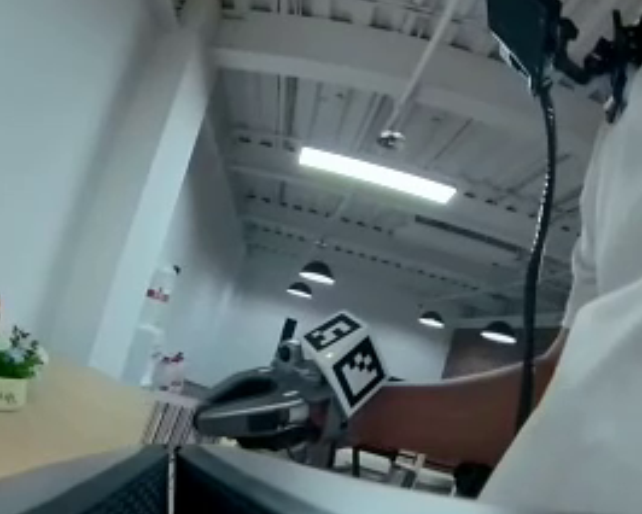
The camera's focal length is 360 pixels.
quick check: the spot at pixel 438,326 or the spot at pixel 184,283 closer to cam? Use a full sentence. When the spot at pixel 438,326 and the spot at pixel 184,283 are compared by distance to the camera, the closer is the spot at pixel 184,283.
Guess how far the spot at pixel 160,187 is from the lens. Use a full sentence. From the lens, the spot at pixel 160,187 is about 167 cm away.
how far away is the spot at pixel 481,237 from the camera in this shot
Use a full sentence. In camera coordinates, the spot at pixel 481,237 has a depth of 442 cm.
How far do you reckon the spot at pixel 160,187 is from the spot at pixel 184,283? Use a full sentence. The distance from the spot at pixel 160,187 to the spot at pixel 184,283 is 177 cm.
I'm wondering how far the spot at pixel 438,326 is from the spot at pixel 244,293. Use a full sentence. Measured in 3D, the distance from the spot at pixel 244,293 to the spot at pixel 438,326 is 250 cm.
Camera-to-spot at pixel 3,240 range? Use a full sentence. Looking through the camera, the spot at pixel 3,240 is about 92 cm away.
